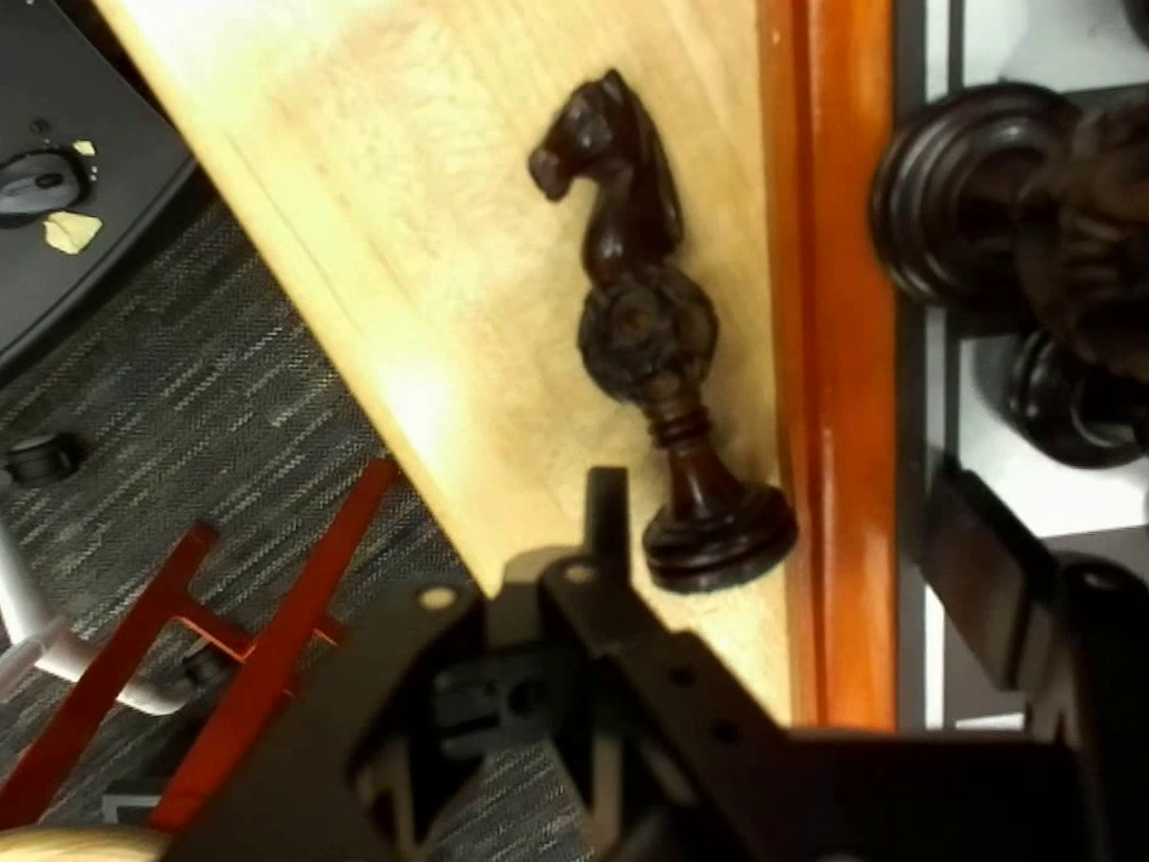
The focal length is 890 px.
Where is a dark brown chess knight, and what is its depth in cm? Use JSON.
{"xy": [721, 531], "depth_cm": 16.0}
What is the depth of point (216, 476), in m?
1.239
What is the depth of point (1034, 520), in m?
0.169
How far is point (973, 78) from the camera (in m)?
0.144
